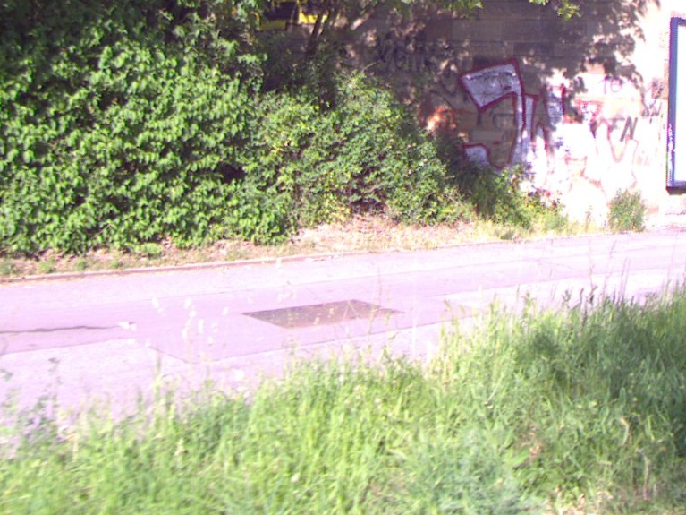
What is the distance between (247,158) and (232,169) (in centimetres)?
56

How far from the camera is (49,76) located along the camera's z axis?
8.21m

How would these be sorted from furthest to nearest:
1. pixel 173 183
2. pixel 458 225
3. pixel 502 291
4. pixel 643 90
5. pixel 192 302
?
1. pixel 643 90
2. pixel 458 225
3. pixel 173 183
4. pixel 502 291
5. pixel 192 302

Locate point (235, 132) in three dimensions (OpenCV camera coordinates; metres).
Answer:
(-1.19, -1.33, 9.70)

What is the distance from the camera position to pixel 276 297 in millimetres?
7639

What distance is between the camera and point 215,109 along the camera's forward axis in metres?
9.49

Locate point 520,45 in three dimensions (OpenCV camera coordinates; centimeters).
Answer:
(292, -337, 1450)

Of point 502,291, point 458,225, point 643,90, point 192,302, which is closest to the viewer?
point 192,302

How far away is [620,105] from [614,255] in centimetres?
396

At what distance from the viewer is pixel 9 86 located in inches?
318

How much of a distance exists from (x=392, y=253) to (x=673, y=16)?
24.7 ft

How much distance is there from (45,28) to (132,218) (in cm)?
212

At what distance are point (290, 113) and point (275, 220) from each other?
1272 millimetres

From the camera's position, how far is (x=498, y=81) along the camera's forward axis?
47.8ft

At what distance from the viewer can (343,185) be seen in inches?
439

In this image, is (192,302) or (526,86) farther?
(526,86)

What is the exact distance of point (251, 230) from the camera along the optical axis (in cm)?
1017

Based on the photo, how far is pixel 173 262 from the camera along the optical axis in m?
9.01

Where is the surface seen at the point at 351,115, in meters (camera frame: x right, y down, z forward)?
(0.11, -1.75, 11.28)

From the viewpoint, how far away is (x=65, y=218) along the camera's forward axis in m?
8.70

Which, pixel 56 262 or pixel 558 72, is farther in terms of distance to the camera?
pixel 558 72

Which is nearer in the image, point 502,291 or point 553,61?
point 502,291

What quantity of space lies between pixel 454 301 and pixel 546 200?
744cm
